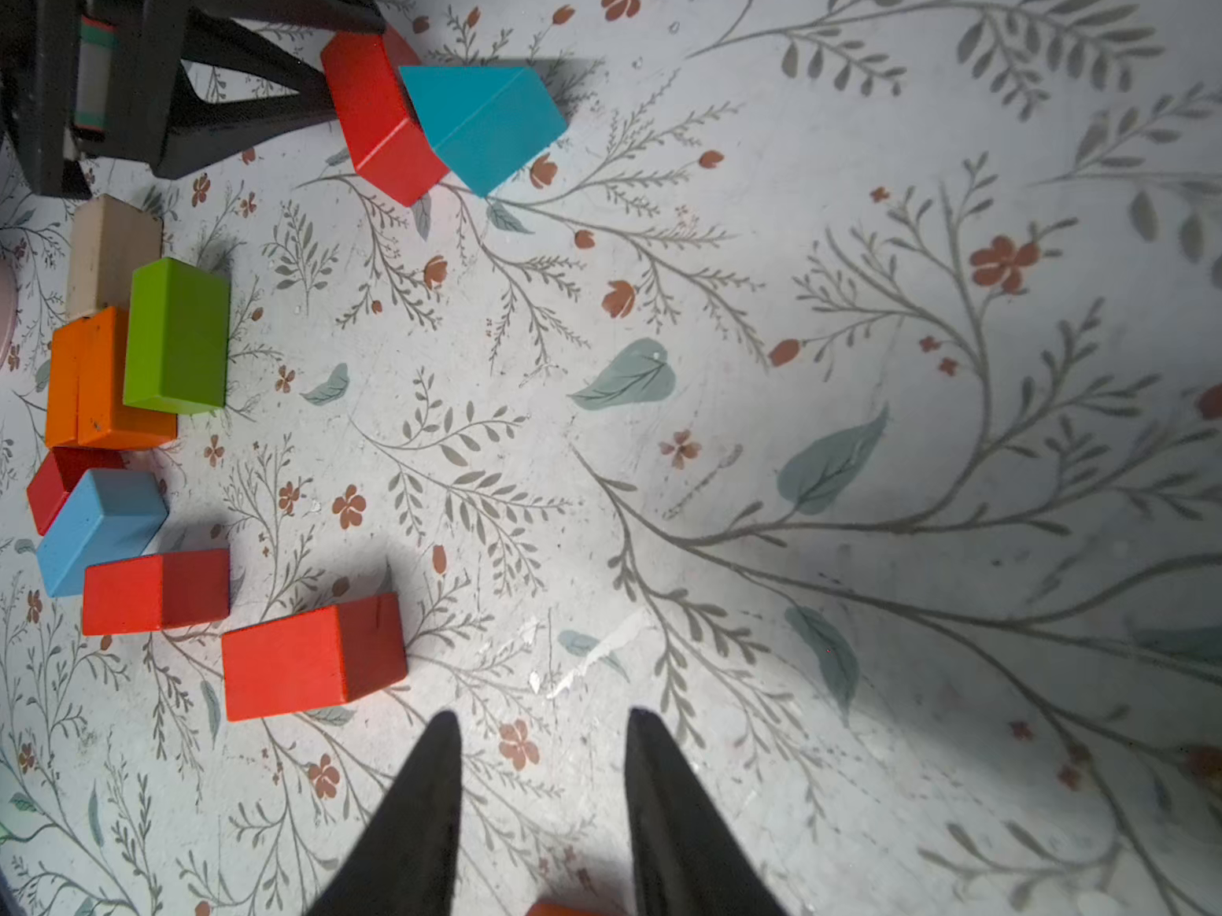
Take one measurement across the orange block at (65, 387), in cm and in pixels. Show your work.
Physical size ≈ 5.9 cm
Endpoints: (60, 446), (71, 322)
Size in pixels = sqrt((71 - 60)^2 + (446 - 322)^2) = 124 px
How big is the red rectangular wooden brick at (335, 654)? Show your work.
Physical size ≈ 6.4 cm
Endpoints: (224, 679), (402, 640)
Size in pixels = sqrt((402 - 224)^2 + (679 - 640)^2) = 182 px
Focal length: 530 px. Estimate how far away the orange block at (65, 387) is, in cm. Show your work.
Depth = focal length * physical size / size in pixels = 530 * 5.9 / 124 = 25.2 cm
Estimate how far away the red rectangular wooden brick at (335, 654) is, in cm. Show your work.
Depth = focal length * physical size / size in pixels = 530 * 6.4 / 182 = 18.6 cm
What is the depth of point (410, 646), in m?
0.192
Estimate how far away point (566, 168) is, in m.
0.185
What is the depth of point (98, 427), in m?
0.247
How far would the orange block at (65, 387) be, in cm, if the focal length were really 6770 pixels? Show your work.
Depth = focal length * physical size / size in pixels = 6770 * 5.9 / 124 = 322.1 cm
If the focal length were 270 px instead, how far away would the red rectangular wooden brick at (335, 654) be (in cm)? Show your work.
Depth = focal length * physical size / size in pixels = 270 * 6.4 / 182 = 9.5 cm
